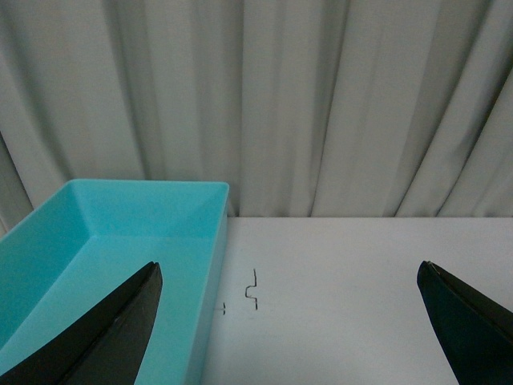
| the teal bin located at (97, 265) left-right relation to gripper | Left |
| remaining stroke from fingertips to the teal bin located at (97, 265) | 27 centimeters |
